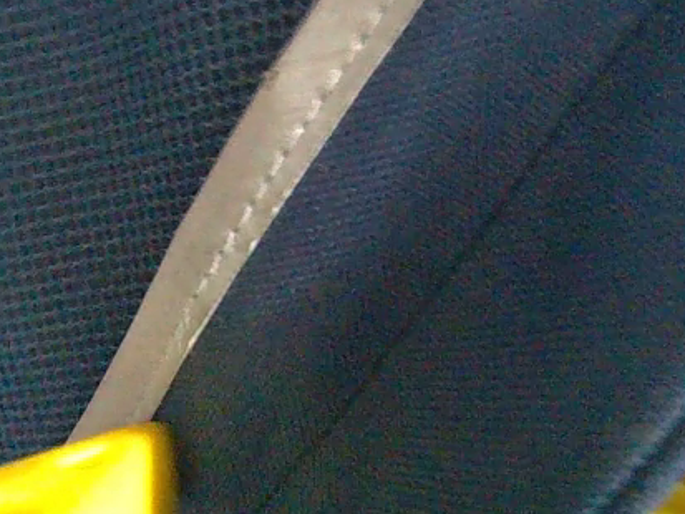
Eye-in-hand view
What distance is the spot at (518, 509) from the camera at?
That's 7.1 cm.
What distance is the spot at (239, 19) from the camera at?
That's 9.1 cm.
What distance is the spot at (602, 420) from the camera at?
That's 6.7 cm.
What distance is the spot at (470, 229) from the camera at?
That's 7.8 cm.
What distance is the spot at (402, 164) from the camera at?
That's 8.1 cm.
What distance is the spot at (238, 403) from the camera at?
That's 9.2 cm.
